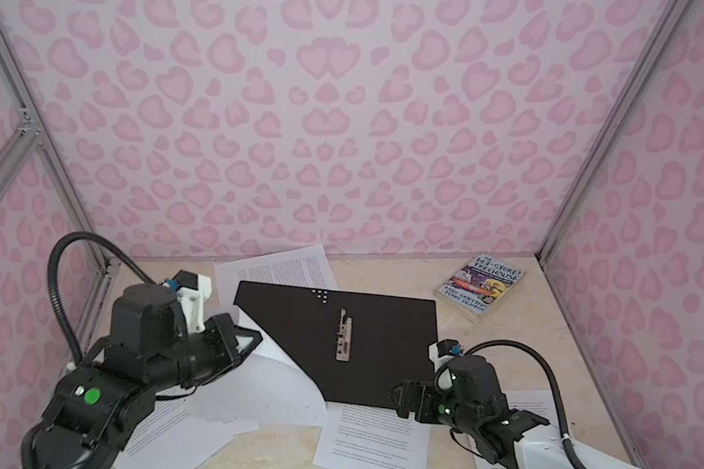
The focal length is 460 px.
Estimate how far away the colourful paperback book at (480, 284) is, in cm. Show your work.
Edge pixels: (460, 264), (500, 304)
True span ≈ 14.8 cm
Span in the image = sqrt((500 - 460)^2 + (304 - 264)^2) = 57 px
Distance from the camera = focal length * true span / span in the image = 460 * 14.8 / 57 = 119.4 cm
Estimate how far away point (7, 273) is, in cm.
90.3
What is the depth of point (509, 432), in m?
0.64
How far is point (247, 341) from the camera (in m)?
0.66
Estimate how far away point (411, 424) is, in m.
0.94
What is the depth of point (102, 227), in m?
1.19
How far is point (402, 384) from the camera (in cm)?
81.3
